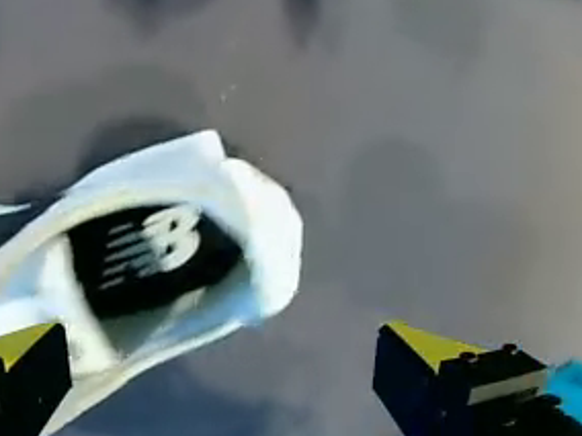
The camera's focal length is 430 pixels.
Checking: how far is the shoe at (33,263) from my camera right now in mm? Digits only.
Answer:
139
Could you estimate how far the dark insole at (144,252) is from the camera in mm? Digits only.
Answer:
200
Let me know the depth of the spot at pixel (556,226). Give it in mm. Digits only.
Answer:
358
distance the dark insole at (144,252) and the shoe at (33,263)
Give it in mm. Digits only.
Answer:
65
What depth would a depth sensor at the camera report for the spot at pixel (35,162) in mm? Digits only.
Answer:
211
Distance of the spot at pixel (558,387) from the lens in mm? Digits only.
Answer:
376
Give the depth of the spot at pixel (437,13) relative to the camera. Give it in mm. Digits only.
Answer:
276
